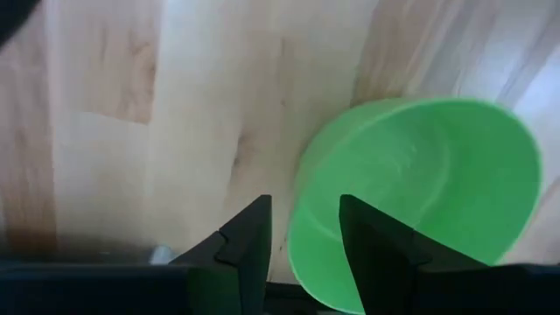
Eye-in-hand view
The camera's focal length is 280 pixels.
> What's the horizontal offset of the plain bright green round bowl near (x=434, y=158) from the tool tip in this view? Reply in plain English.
Best guess: 7.6 centimetres right.
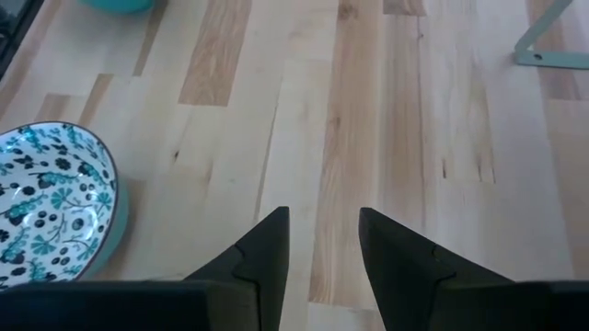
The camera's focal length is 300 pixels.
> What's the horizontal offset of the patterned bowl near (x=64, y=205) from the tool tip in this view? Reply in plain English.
Best guess: 18.8 centimetres left.
